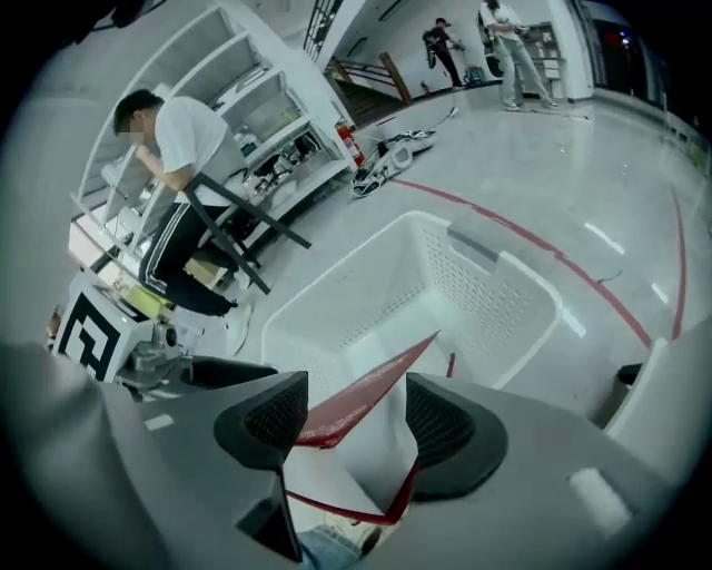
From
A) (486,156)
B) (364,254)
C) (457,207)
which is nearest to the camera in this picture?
(364,254)

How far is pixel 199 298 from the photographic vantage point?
59.9 cm

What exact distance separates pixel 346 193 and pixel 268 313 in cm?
96.6

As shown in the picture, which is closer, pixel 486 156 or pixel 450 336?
pixel 450 336

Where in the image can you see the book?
(367, 395)

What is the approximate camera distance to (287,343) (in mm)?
310

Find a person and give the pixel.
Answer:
(179, 146)

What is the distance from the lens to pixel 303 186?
1.267 m

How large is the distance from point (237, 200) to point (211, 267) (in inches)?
40.91

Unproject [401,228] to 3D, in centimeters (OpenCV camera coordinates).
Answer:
(7.9, -10.5, 27.2)

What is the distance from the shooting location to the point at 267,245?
56.23 inches

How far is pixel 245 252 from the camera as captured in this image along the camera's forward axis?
1100 mm

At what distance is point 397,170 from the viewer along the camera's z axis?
0.867 meters

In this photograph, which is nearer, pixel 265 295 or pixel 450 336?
pixel 450 336

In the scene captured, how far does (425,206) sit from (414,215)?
43.6cm

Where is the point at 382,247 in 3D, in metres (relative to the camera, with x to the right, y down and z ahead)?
(0.048, -0.073, 0.283)

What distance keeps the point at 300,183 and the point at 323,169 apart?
27.8 centimetres

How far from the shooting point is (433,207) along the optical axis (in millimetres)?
566

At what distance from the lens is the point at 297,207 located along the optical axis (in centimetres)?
155.3
